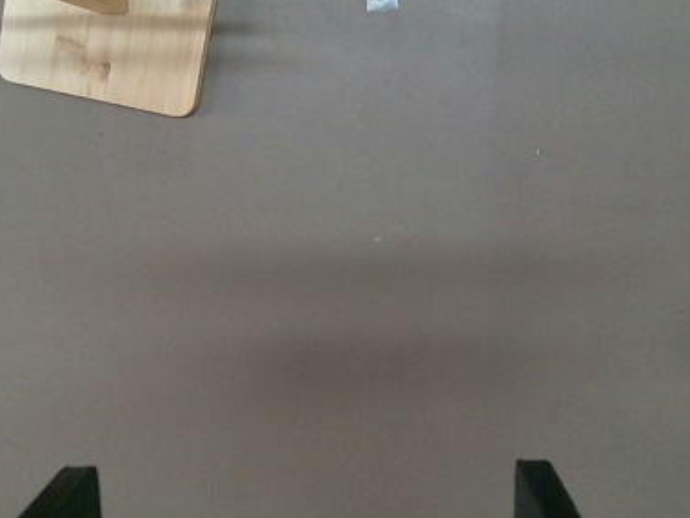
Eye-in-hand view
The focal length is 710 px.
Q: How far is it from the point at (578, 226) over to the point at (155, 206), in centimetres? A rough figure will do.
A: The point at (155, 206) lies at a distance from the point at (578, 226) of about 34cm.
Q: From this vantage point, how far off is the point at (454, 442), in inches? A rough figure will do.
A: Looking through the camera, the point at (454, 442) is about 24in away.
